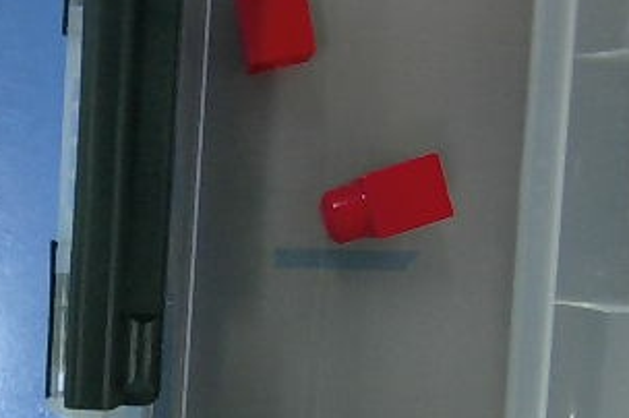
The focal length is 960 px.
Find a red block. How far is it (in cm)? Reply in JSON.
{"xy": [398, 199], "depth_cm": 44.9}
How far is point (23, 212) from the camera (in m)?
0.484
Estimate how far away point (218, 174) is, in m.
0.483
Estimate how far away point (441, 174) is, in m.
0.450
